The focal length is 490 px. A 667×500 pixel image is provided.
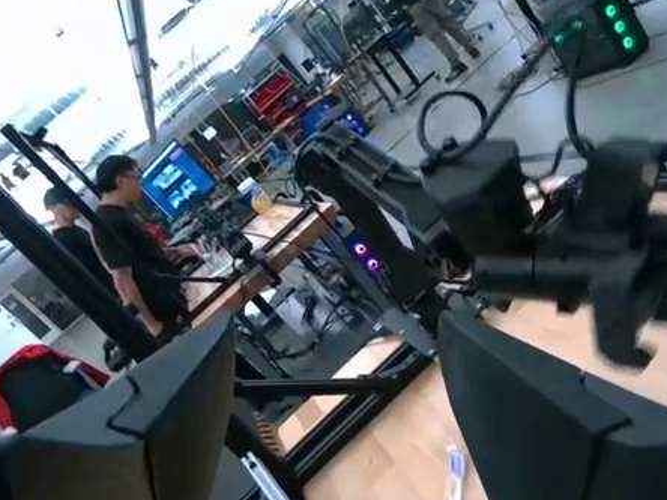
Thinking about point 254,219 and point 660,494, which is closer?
point 660,494

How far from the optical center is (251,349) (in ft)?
6.697

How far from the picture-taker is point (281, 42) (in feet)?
16.637

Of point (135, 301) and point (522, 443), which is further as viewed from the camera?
point (135, 301)

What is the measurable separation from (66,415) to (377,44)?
5.706 m

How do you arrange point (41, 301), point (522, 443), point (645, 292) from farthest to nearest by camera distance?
point (41, 301)
point (645, 292)
point (522, 443)

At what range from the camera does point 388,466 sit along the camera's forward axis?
2.250ft

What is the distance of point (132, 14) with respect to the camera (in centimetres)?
328.4

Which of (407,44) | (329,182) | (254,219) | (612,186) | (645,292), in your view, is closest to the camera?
(645,292)

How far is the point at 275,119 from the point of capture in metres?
5.097

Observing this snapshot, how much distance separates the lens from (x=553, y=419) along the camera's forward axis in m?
0.070

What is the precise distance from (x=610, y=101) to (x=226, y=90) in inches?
135.15

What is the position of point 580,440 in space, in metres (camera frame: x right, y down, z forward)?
(0.032, 0.025, 0.065)

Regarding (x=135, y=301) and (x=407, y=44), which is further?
(x=407, y=44)

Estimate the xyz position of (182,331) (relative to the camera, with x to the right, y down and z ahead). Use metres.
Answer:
(-0.640, 0.343, 2.017)

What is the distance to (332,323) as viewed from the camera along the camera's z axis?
2.639 metres

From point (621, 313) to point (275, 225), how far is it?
2144 millimetres

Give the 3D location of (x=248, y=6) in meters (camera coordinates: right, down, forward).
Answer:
(-0.866, -2.469, 4.875)

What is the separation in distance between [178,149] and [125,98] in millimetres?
1865

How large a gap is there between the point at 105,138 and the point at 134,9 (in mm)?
1724

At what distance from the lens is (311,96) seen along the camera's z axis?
17.143 feet

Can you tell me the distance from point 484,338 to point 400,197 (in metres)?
0.397

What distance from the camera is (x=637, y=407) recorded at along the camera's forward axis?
68mm
